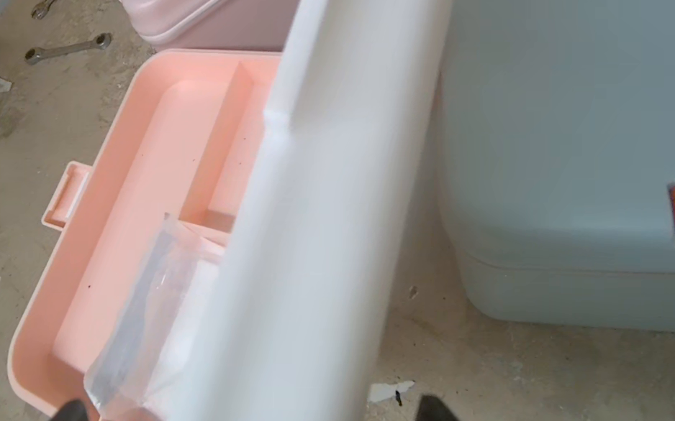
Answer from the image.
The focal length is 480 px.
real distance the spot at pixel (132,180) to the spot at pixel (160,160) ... 2.3 centimetres.
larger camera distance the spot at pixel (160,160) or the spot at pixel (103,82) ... The spot at pixel (103,82).
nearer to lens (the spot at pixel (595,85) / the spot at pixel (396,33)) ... The spot at pixel (396,33).
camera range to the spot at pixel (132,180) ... 31.2 centimetres.
